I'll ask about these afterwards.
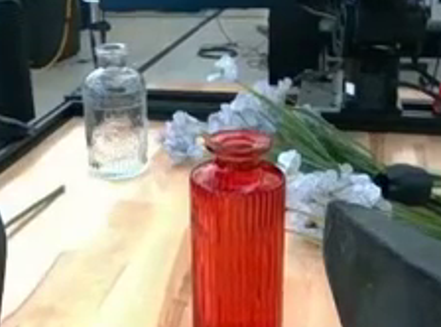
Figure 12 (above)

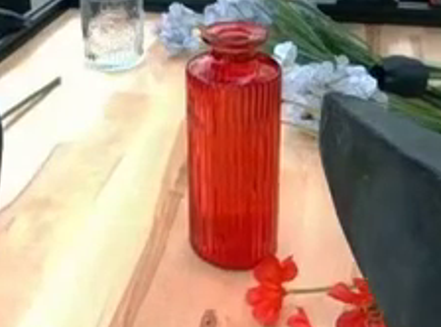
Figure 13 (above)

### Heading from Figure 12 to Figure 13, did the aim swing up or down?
down

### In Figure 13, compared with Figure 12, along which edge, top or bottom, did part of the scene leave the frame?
top

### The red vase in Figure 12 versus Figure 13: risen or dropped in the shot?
dropped

